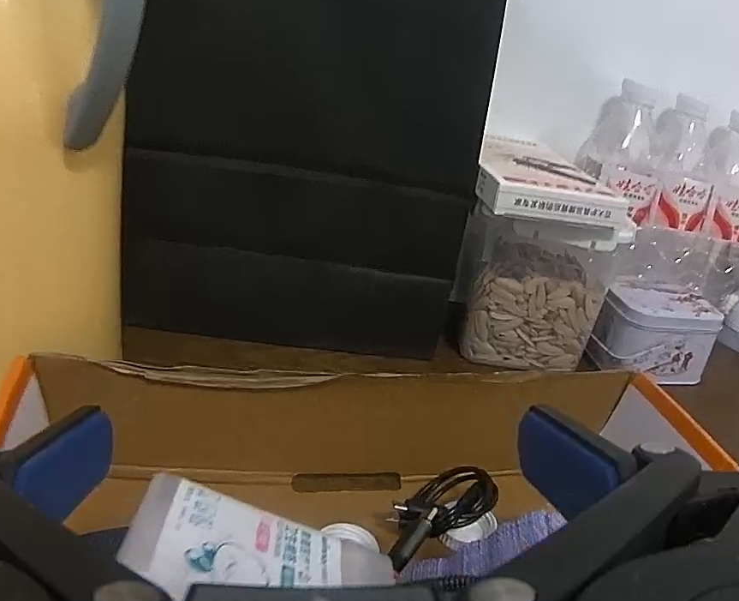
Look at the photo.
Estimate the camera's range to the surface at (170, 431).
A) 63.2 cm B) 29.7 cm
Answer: B
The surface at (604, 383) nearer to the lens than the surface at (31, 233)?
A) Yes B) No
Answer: B
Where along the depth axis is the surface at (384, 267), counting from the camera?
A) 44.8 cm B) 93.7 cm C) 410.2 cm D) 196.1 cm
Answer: A
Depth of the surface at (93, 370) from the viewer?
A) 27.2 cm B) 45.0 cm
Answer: A
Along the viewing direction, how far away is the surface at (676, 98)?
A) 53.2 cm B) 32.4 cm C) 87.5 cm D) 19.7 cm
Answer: A
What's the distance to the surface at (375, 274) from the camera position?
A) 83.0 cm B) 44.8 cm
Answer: B
